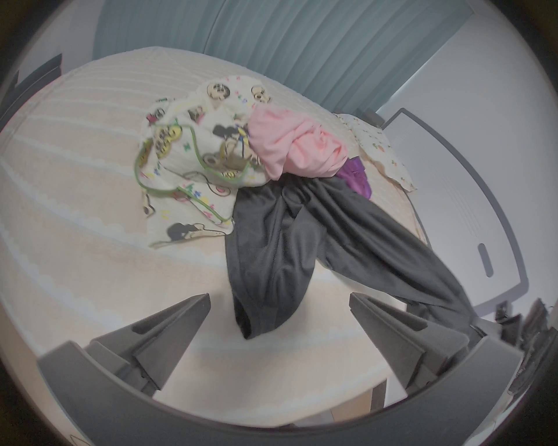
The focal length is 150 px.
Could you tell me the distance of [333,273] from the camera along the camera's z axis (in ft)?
0.660

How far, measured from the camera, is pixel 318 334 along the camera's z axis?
5.75 inches

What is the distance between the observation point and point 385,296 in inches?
8.95

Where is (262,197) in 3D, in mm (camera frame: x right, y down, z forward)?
(-20, -33, 194)

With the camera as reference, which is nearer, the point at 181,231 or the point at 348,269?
the point at 181,231

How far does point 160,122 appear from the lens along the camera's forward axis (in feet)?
0.371

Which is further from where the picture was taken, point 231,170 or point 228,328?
point 231,170

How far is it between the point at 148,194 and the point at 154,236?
4.4cm

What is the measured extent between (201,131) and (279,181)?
0.401ft

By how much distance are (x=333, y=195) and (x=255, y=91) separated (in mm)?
206

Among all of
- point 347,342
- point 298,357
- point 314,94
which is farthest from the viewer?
point 314,94

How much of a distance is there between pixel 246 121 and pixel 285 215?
0.416ft

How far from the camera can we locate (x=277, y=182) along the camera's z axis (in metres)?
0.208

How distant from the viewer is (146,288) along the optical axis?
0.097 m

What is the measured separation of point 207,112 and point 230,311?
201 millimetres

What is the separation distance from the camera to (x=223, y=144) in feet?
0.395

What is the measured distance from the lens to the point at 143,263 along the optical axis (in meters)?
0.105

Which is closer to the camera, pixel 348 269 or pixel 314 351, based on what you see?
pixel 314 351

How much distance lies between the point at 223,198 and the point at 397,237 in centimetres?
21.1

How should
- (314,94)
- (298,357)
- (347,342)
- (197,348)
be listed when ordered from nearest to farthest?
(197,348), (298,357), (347,342), (314,94)

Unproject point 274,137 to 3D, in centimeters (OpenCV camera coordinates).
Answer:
(-0.4, -9.7, 15.7)

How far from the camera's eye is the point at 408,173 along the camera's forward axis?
2.407ft

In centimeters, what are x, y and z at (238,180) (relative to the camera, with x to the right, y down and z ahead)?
(-4.1, -4.4, 15.0)
